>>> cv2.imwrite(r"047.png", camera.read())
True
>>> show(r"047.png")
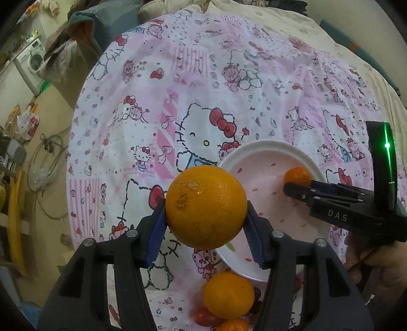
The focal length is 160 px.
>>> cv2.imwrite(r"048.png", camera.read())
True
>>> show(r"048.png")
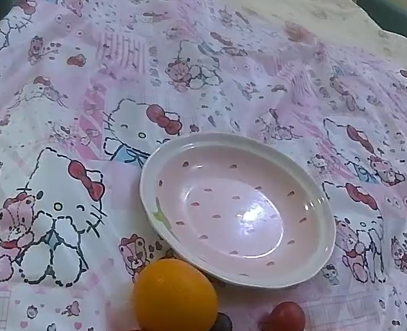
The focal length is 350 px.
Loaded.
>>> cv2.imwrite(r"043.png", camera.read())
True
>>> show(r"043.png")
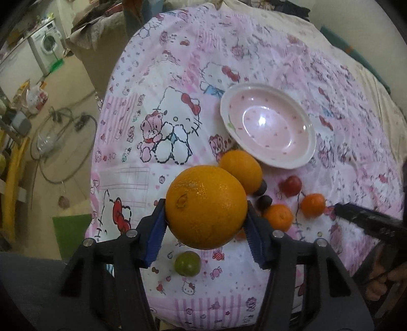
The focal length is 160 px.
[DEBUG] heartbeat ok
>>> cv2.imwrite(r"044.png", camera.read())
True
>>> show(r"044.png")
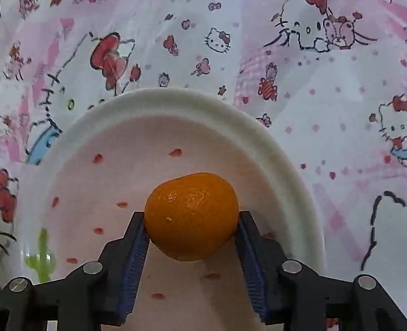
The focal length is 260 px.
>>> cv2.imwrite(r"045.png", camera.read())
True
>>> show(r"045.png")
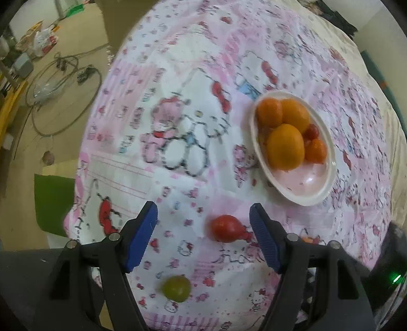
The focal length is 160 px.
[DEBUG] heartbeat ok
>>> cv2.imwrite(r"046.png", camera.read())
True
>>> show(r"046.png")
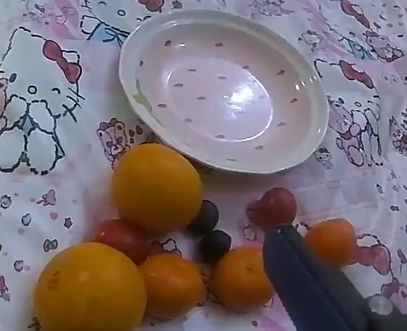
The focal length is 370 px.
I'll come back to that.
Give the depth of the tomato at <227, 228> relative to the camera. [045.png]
0.161 m
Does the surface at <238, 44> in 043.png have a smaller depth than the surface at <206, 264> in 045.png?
no
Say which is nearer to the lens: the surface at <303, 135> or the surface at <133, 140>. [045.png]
the surface at <133, 140>
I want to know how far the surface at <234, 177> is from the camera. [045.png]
0.192 m
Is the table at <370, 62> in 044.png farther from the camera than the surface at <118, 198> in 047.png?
no
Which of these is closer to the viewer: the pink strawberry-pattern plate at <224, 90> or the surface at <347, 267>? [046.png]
the surface at <347, 267>
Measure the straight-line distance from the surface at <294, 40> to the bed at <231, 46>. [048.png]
0.237 m
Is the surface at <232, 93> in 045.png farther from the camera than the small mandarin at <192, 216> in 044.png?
yes
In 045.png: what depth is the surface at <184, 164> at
0.169 m
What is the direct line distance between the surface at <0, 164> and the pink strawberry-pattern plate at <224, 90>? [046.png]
0.215 m
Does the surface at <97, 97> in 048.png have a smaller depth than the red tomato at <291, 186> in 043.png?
no
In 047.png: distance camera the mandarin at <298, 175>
0.186 m
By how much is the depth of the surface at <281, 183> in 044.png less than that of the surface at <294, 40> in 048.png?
0.714 m
